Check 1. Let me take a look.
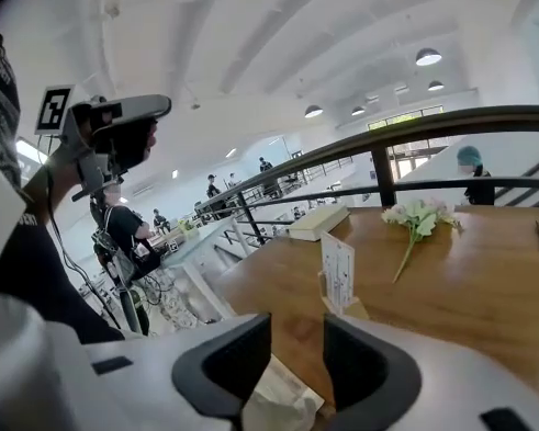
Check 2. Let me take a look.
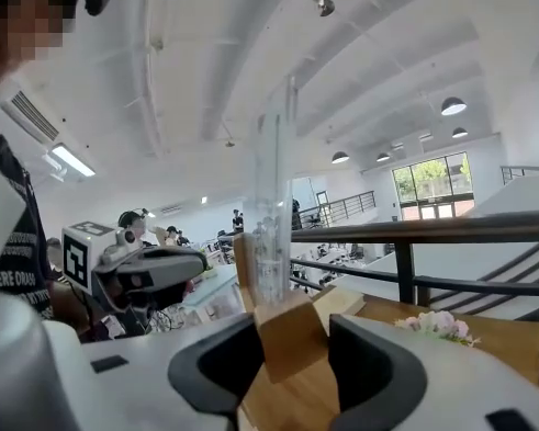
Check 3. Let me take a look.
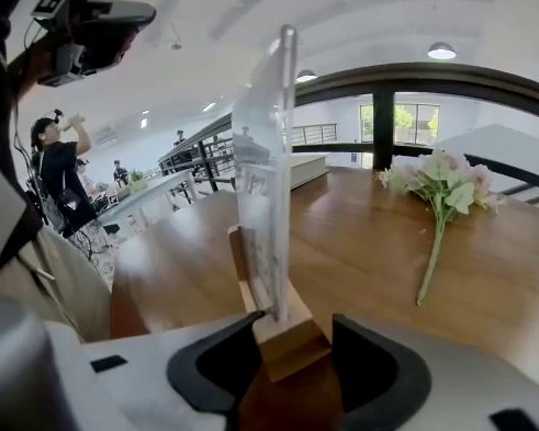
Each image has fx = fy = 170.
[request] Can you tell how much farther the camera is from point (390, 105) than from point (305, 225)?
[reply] 11.3 centimeters
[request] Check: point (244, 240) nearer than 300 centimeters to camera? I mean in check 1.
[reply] yes
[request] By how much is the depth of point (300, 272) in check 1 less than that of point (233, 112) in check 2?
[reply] 314.1 centimeters
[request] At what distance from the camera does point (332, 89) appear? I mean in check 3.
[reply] 41.9 centimeters
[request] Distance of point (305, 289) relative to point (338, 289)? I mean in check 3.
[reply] 2.8 centimeters
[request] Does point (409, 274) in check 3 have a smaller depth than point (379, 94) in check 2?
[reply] yes
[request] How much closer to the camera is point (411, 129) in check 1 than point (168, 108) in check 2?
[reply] 227.5 centimeters
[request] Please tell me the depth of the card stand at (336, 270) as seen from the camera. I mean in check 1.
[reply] 22.1 centimeters
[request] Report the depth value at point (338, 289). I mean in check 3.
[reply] 12.0 centimeters
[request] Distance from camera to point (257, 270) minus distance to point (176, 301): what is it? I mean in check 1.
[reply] -69.1 centimeters
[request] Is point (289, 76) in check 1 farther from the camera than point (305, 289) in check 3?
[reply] yes
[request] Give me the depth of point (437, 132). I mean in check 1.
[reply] 32.6 centimeters
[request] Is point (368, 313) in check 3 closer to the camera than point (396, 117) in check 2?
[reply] yes
